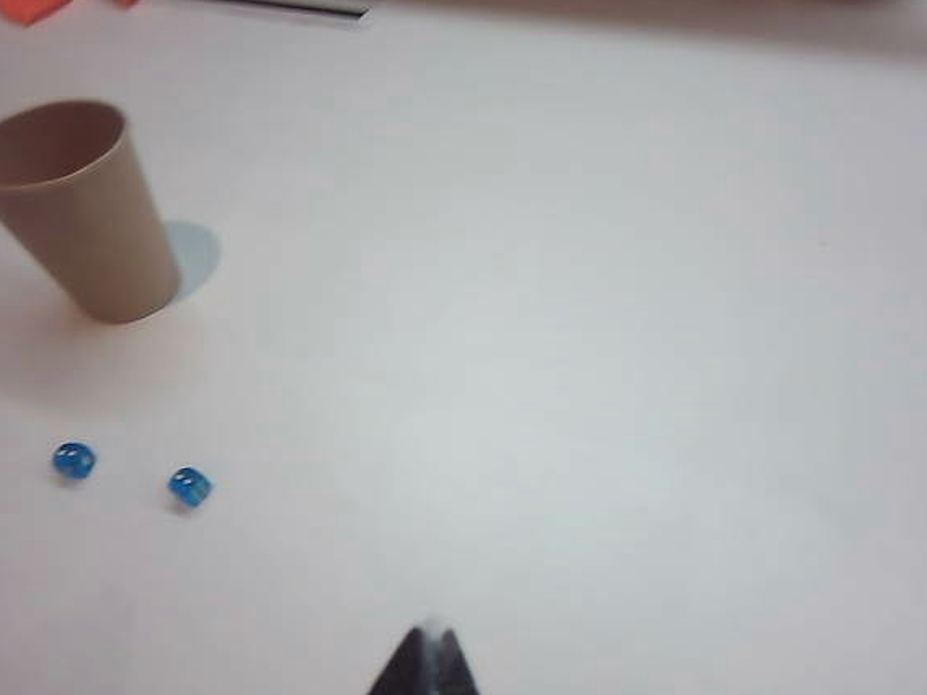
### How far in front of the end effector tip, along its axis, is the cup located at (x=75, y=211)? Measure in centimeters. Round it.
24 centimeters

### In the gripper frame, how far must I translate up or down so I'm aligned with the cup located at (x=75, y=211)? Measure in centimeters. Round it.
4 centimeters down

